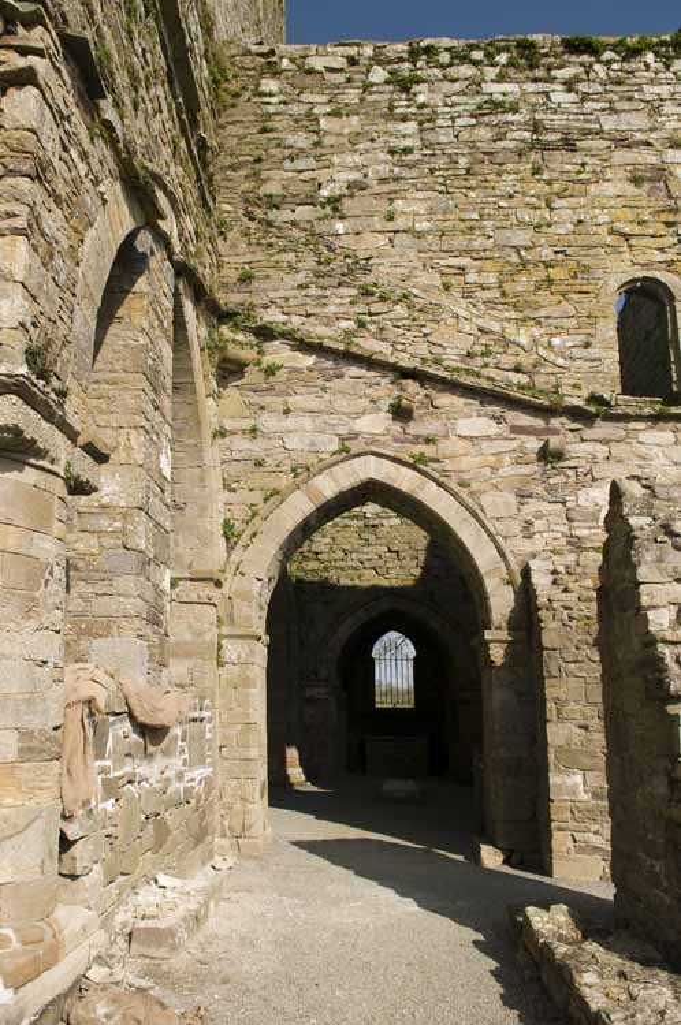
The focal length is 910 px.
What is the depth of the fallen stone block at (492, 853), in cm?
793.0
